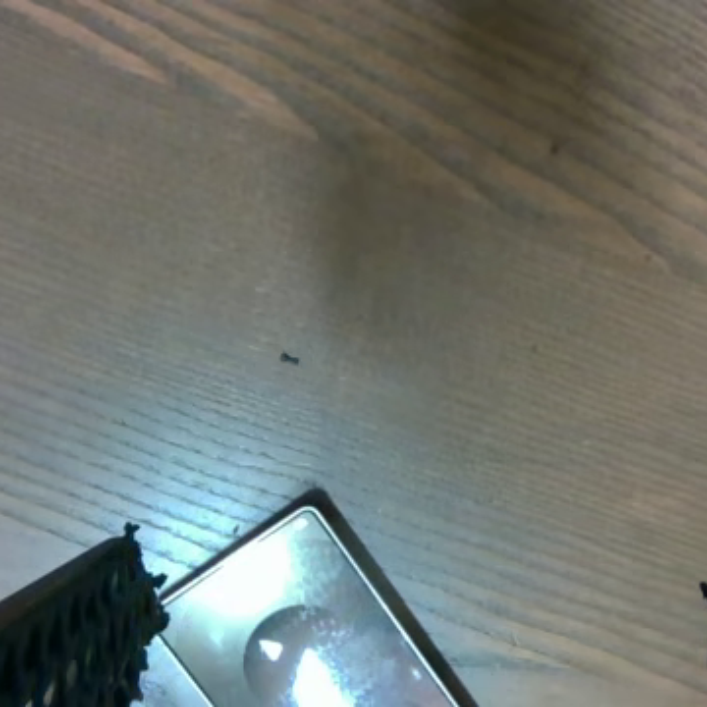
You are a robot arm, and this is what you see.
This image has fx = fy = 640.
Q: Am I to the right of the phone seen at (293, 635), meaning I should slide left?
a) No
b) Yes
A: b
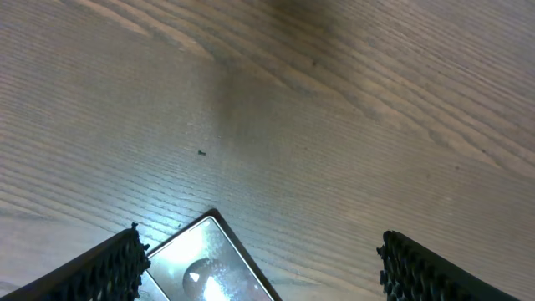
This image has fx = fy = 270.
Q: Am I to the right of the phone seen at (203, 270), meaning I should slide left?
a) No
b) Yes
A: b
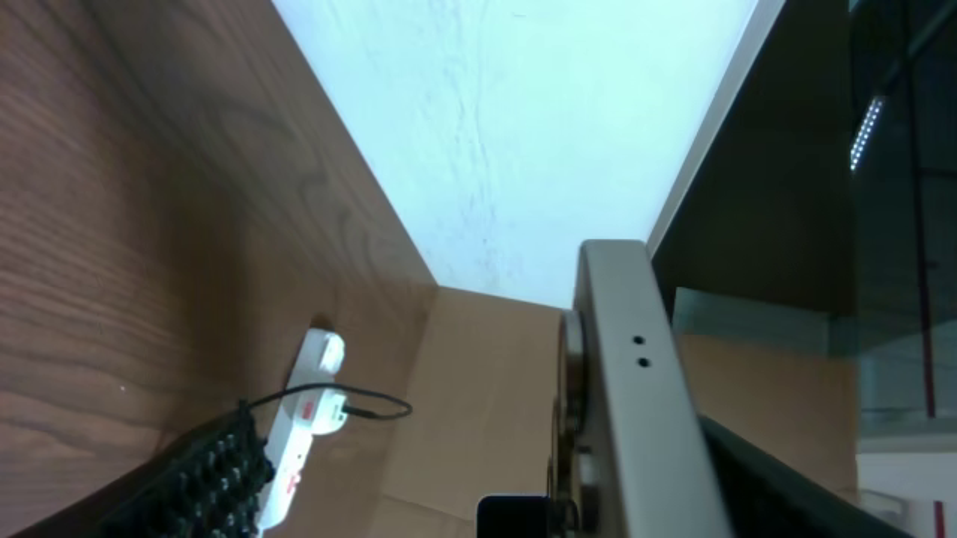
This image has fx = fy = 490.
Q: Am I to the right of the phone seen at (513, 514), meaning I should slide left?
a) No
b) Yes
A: a
